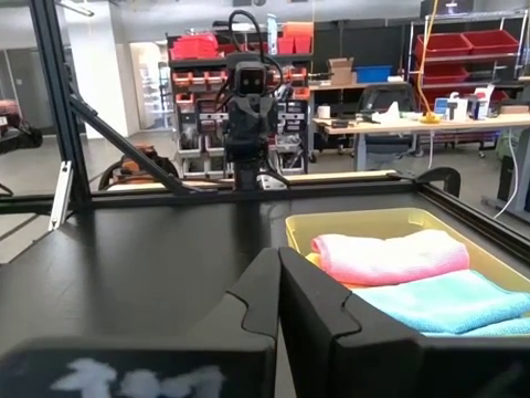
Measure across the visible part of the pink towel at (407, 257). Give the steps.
Physical size ≈ 14.4 cm
Opposite edges: (320, 261), (468, 255)
Size in pixels = √((468 - 320)² + (261 - 255)²) = 148 px
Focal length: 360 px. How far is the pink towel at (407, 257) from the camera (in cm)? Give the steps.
Depth = focal length × physical size / size in pixels = 360 × 14.4 / 148 = 35.0 cm
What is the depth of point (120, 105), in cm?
426.8
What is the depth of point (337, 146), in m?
3.571
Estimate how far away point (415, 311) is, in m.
0.299
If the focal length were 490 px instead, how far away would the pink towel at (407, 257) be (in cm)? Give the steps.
Depth = focal length × physical size / size in pixels = 490 × 14.4 / 148 = 47.7 cm
